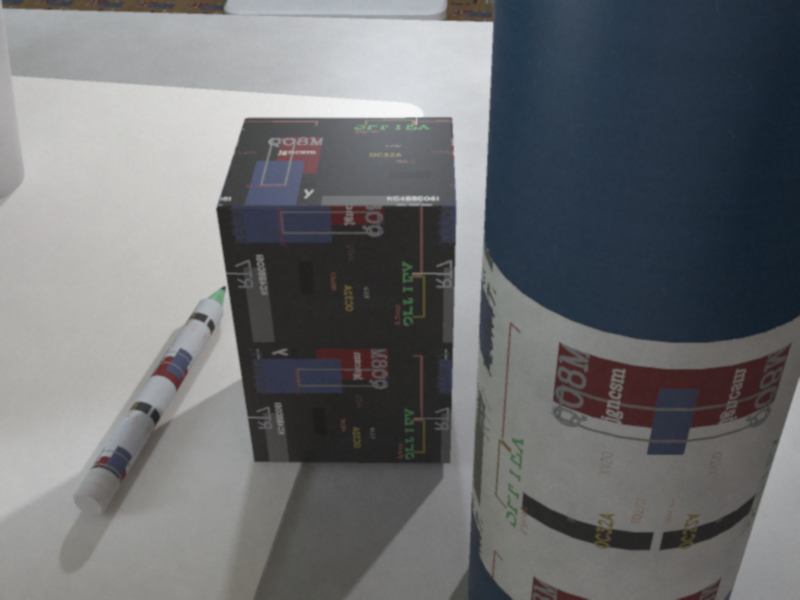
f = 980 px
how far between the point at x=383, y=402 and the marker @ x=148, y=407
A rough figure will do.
As the crow flies, the point at x=383, y=402 to the marker @ x=148, y=407 is 104 mm.
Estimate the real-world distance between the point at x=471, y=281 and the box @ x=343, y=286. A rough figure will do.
Taking depth into account, the point at x=471, y=281 and the box @ x=343, y=286 are 167 mm apart.
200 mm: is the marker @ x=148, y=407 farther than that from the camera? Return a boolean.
True
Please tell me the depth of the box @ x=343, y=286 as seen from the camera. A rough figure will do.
From the lens, the box @ x=343, y=286 is about 344 mm away.
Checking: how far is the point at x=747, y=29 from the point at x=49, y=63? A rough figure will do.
The real-world distance between the point at x=747, y=29 and the point at x=49, y=63 is approximately 646 mm.
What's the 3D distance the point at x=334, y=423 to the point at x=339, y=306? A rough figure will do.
The real-world distance between the point at x=334, y=423 and the point at x=339, y=306 is approximately 58 mm.
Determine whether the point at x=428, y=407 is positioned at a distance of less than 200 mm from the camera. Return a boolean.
False
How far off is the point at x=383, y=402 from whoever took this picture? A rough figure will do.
The point at x=383, y=402 sits 377 mm from the camera.
